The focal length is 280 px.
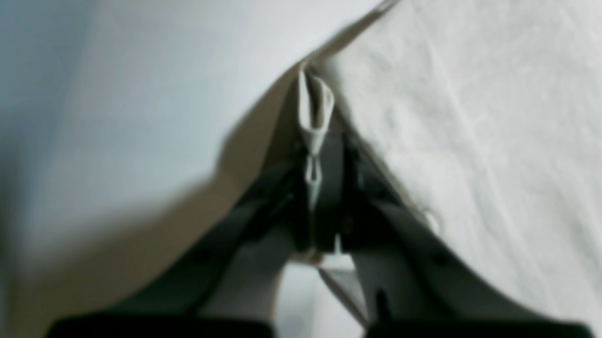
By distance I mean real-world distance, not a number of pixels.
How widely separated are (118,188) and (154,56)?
0.060m

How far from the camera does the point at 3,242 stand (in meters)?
0.120

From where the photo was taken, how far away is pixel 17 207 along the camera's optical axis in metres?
0.119

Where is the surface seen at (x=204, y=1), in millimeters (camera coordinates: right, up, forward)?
(-45, 78, 134)

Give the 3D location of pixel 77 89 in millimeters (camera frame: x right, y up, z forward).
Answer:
(-93, 33, 123)

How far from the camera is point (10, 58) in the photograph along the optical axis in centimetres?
11.5

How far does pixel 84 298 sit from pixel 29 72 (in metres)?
0.096

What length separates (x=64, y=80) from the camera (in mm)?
122

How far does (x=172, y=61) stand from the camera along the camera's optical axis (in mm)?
131

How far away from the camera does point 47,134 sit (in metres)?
0.120

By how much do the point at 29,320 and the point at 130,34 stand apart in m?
0.129

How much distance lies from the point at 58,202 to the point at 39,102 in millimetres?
41

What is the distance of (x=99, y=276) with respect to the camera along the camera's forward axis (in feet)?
0.424

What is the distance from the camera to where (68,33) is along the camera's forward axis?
0.123 metres
